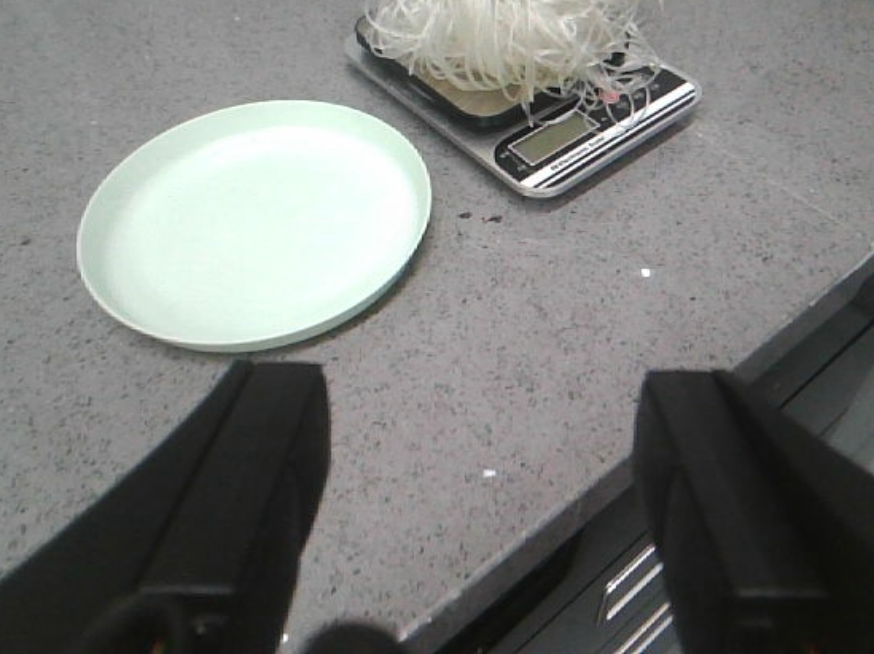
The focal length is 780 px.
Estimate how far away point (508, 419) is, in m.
0.348
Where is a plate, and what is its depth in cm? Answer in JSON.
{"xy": [249, 231], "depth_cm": 42.6}
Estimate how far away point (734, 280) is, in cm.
40.1
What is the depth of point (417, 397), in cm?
35.7
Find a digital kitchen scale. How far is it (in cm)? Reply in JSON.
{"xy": [545, 156], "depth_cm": 44.1}
